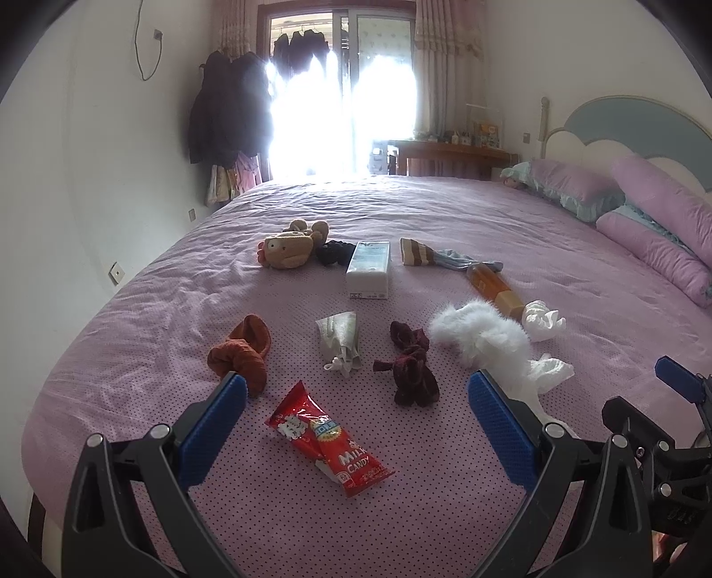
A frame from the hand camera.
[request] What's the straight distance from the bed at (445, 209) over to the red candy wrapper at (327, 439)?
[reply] 78.2 cm
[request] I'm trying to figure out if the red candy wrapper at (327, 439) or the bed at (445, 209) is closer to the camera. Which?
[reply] The red candy wrapper
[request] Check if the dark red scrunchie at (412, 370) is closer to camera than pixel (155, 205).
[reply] Yes
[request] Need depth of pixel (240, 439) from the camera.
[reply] 18.8 cm
